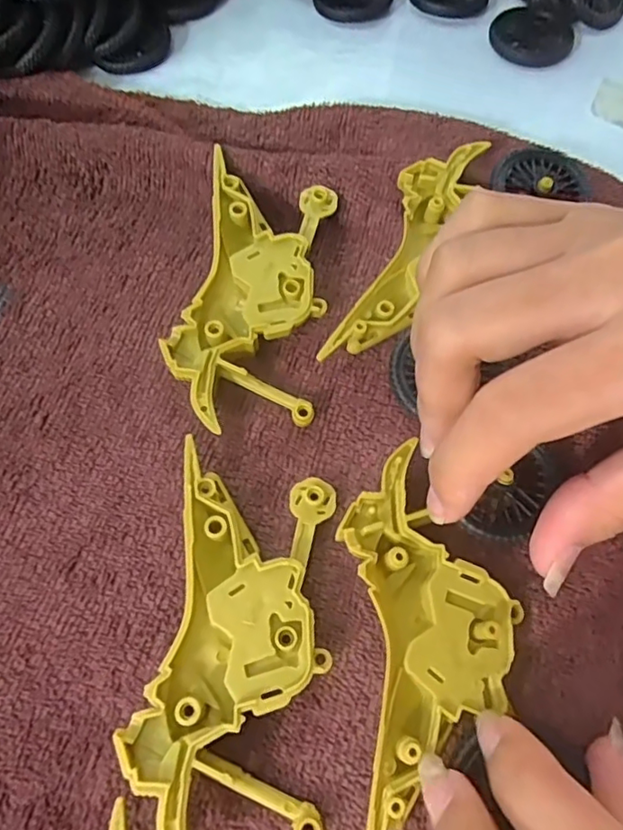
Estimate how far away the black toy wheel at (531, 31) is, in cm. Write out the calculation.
Endpoints: (488, 35), (574, 35)
True size ≈ 4.1 cm
Size in pixels = 574 - 488 = 86 px
Focal length ≈ 570 px
Depth = focal length × true size / size in pixels = 570 × 4.1 / 86 = 27.2 cm
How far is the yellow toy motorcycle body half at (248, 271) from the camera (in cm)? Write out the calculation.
Endpoints: (246, 186), (216, 435)
True size ≈ 8.8 cm
Size in pixels = √((246 - 216)² + (435 - 186)²) = 251 px
Depth = focal length × true size / size in pixels = 570 × 8.8 / 251 = 20.0 cm
